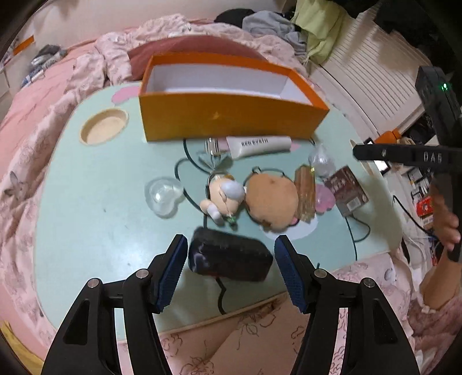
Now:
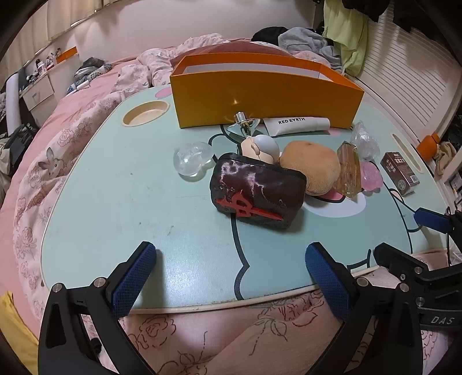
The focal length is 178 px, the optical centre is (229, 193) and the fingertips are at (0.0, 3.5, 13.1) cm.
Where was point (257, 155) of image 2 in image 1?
[224, 201]
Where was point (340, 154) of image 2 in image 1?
[298, 177]
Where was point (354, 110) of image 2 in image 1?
[317, 124]
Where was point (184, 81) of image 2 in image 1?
[154, 102]
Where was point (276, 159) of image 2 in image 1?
[241, 200]
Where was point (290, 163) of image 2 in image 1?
[254, 201]
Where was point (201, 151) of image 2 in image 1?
[171, 188]
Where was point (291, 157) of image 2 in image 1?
[255, 195]
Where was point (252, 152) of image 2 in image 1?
[219, 199]
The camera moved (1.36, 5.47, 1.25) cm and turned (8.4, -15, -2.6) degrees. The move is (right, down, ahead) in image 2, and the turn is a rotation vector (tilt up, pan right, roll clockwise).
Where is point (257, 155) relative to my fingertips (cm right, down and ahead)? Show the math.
In image 1: (224, 201)
Lens distortion: small
Corrected for the turn = (224, 201) rotated by (-8.4, 15, 2.6) degrees = (271, 229)
Shift in y = 229 - 155 = 74 px
Pixels from centre = 229 - 193 = 36 px
Depth = (focal length · move down - pixels from centre · move ahead) / shift = (178 · 5.47 - 36 · 1.25) / 74 = (973.66 - 45) / 74 = 928.66 / 74 = 12.5 cm
Right of the camera = (x - centre x) · depth / focal length = (257 - 229) · 12.5 / 178 = 2.0 cm
Down from the camera = (y - centre y) · depth / focal length = (155 - 193) · 12.5 / 178 = -2.7 cm
Offset = (right, down, depth) - fingertips = (2.0, -2.7, 12.5) - (0.0, 3.5, 13.1) = (2.0, -6.2, -0.6) cm
Between the fingers? no
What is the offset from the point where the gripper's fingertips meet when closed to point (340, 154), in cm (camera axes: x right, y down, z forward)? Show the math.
In image 1: (298, 177)
Lens distortion: too large to triangulate
Depth by eye ≈ 15.6 cm
Right of the camera ≈ 11.5 cm
Down from the camera ≈ -4.0 cm
Offset = (right, down, depth) - fingertips = (11.5, -4.0, 15.6) - (0.0, 3.5, 13.1) = (11.5, -7.5, 2.5) cm
Between the fingers? no
